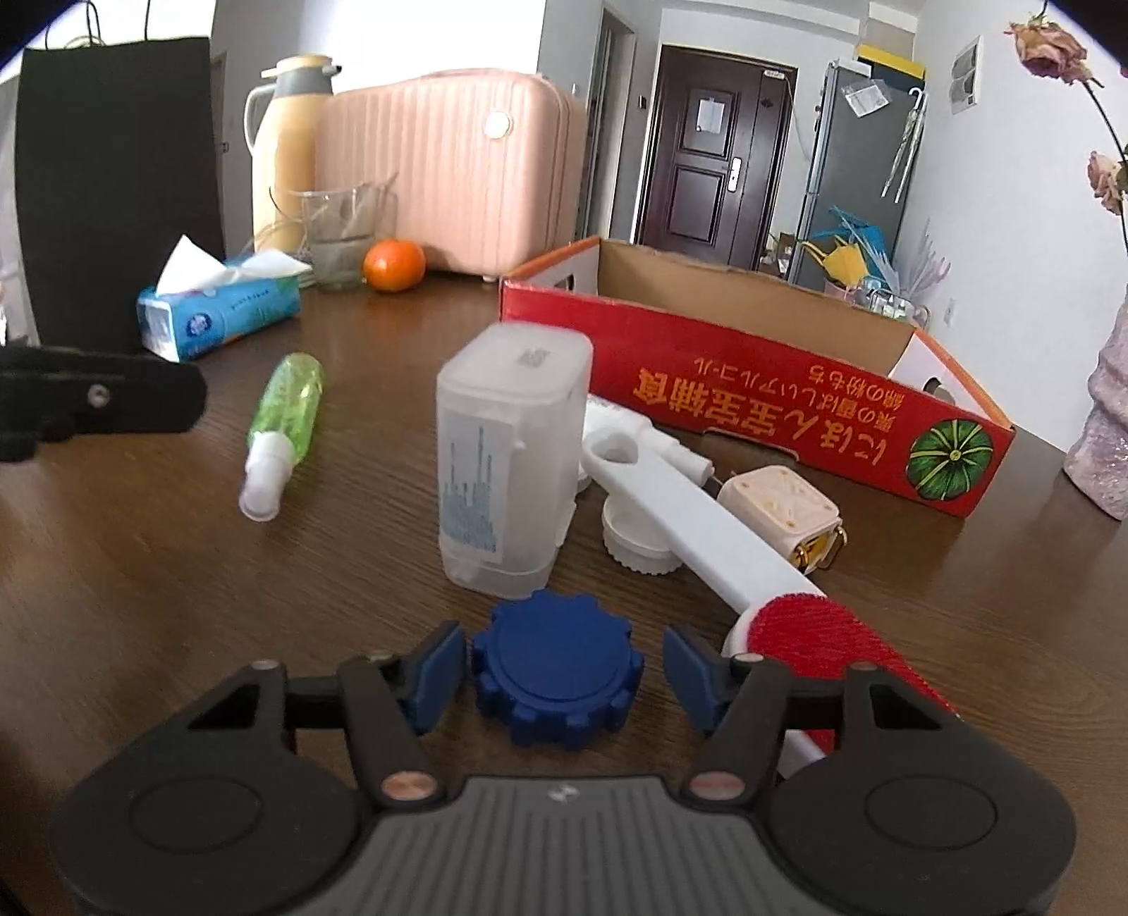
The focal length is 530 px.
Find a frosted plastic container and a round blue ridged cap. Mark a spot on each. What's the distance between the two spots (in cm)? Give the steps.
Frosted plastic container: pixel (511, 399), depth ≈ 14.8 cm
Round blue ridged cap: pixel (558, 669), depth ≈ 15.1 cm
Offset across the image ≈ 8.0 cm
Depth offset = 15.1 - 14.8 = 0.3 cm
Distance = sqrt(offset across the image^2 + depth offset^2) = sqrt(8.0^2 + 0.3^2) = 8.0 cm
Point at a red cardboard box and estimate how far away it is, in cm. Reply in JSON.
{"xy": [703, 348], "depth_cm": 27.1}
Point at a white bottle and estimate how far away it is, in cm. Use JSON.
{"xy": [605, 415], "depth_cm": 25.5}
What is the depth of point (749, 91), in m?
3.187
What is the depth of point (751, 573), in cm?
17.5
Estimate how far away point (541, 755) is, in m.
0.146
